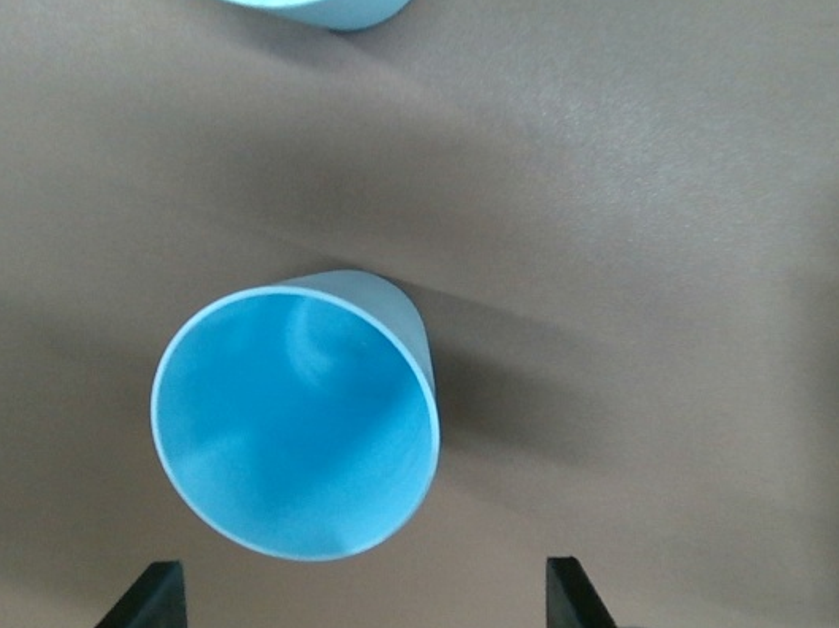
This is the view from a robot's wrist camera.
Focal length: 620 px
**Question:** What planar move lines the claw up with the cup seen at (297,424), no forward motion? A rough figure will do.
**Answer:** left by 1in; up by 1in

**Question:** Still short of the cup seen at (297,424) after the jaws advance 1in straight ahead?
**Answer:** yes

